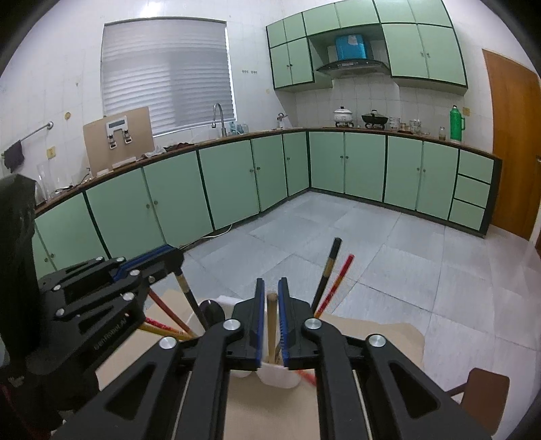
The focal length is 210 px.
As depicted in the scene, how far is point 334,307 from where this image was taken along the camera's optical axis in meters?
0.959

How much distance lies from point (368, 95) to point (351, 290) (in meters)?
2.225

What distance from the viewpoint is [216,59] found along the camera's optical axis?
1626mm

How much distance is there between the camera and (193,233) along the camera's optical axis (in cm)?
155.0

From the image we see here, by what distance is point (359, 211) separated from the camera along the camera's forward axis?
6.142ft

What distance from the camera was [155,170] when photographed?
1.195 metres

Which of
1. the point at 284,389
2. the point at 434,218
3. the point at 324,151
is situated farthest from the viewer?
the point at 324,151

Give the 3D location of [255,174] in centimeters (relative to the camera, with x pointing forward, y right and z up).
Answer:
(180.1, -14.0, 49.9)

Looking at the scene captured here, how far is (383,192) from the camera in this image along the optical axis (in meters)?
1.857

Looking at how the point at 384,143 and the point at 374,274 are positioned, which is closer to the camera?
the point at 374,274

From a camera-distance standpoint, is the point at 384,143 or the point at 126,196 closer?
the point at 126,196

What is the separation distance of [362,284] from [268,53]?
2.874 metres

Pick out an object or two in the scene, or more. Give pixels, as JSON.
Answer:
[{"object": "wooden chopstick", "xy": [271, 322]}]

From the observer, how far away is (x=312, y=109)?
2498mm

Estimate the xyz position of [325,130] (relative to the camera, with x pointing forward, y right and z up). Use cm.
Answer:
(201.1, 59.5, 108.0)

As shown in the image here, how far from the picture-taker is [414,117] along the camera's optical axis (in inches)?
63.89

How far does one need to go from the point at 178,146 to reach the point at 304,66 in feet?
5.726

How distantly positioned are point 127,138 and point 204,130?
87.3cm
